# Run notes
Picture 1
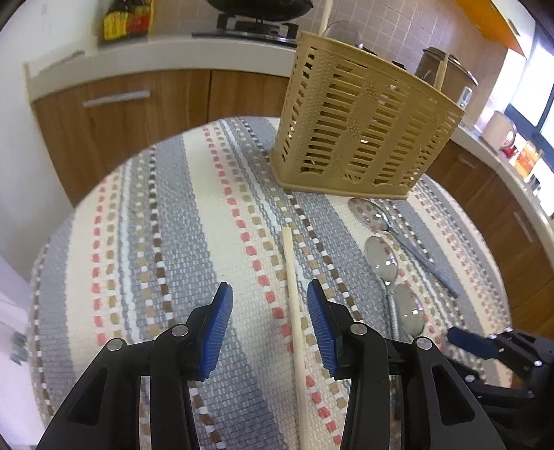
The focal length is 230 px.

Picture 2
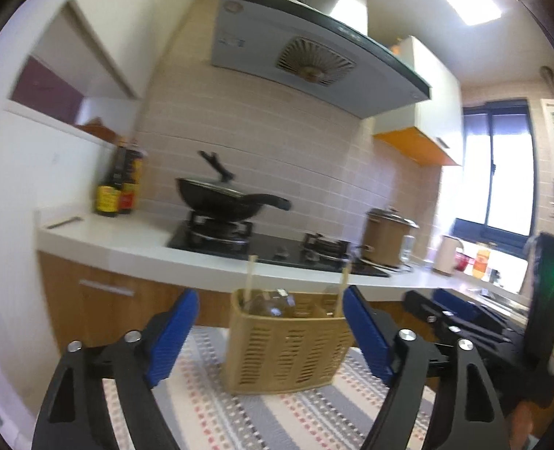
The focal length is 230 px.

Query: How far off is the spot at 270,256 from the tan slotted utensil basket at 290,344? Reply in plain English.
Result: Approximately 380 mm.
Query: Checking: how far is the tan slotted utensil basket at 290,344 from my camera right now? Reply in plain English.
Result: 250 mm, roughly.
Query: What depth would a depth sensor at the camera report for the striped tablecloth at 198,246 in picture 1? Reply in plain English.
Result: Roughly 162 mm from the viewpoint.
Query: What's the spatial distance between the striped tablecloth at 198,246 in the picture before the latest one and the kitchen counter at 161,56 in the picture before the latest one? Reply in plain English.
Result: Straight line: 312 mm.
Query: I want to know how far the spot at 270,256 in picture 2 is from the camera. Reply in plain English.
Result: Its depth is about 623 mm.
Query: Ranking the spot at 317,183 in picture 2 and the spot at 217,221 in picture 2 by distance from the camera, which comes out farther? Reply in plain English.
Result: The spot at 317,183 in picture 2 lies farther out.
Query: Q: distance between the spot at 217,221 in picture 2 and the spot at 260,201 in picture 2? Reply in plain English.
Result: Approximately 222 mm.
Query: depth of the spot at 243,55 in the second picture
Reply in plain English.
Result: 782 mm.
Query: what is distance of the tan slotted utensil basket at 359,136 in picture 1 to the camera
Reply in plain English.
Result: It's roughly 175 mm from the lens.
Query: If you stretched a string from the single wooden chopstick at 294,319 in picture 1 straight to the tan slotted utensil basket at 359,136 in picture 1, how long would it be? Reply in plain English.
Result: It comes to 156 mm.
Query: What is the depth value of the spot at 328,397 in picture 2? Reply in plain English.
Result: Maybe 267 mm.
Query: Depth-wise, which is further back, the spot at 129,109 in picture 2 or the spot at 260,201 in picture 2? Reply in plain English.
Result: The spot at 129,109 in picture 2, it's more distant.
